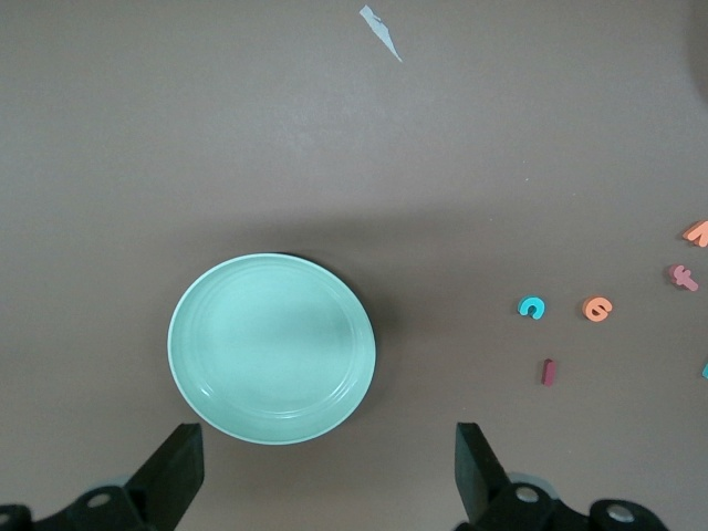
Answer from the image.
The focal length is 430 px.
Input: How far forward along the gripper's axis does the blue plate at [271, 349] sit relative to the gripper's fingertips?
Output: About 0.263 meters, forward only.
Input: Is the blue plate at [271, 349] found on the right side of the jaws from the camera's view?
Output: no
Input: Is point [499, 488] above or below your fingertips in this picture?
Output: Point [499, 488] appears below the fingertips in the picture.
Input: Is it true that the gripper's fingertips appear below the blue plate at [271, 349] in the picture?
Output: Yes.
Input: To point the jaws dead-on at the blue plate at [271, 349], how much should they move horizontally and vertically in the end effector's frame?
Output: It's 0.076 meters left and 0.040 meters down in the gripper's frame.
